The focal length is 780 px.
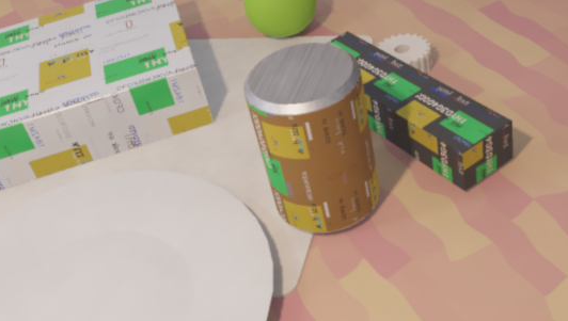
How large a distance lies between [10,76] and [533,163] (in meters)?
0.43

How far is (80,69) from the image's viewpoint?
64.4 cm

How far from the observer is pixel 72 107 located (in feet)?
1.99

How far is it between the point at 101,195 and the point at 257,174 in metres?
0.12

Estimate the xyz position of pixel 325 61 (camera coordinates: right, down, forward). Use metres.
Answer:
(0.026, -0.062, 0.485)

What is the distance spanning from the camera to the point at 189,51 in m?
0.63

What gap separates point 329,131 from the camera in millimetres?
468

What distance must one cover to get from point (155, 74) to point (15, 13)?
0.35m

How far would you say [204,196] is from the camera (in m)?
0.56

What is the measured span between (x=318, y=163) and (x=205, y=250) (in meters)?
0.10

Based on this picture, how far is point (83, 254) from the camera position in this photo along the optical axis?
55.2 centimetres

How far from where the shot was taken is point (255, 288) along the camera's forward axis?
1.589 ft

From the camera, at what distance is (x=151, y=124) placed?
0.63 metres

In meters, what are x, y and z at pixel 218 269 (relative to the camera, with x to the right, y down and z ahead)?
(-0.043, 0.071, 0.508)
